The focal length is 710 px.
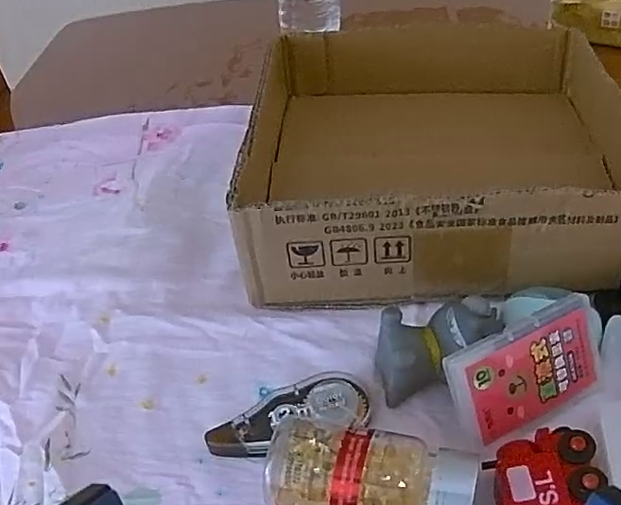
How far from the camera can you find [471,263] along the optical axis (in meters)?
0.396

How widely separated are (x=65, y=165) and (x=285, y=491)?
1.259 feet

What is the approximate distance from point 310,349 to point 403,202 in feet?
0.328

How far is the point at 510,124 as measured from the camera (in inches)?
21.54

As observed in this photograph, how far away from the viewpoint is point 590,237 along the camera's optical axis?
37.8cm

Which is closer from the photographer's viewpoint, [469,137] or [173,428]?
[173,428]

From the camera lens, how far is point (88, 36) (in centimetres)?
81.5

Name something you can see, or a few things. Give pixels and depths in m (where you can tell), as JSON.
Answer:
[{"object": "pink card box", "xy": [525, 376], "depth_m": 0.336}, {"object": "empty cardboard box", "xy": [449, 220], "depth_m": 0.376}, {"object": "capsule bottle", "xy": [364, 480], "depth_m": 0.288}, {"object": "correction tape", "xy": [284, 407]}, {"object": "red toy train", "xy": [543, 490], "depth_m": 0.289}]

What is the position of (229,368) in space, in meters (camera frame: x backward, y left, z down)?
(-0.396, 0.047, 0.065)

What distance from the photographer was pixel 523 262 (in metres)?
0.393

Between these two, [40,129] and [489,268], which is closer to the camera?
[489,268]

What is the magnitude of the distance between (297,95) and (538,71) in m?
0.209

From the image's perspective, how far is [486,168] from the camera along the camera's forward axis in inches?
19.77

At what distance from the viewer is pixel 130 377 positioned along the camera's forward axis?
15.54 inches

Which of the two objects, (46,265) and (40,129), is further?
(40,129)

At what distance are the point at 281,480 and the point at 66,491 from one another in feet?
0.396

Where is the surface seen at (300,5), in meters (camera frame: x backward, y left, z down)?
(-0.679, 0.013, -0.249)

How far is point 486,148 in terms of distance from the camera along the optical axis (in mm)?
525
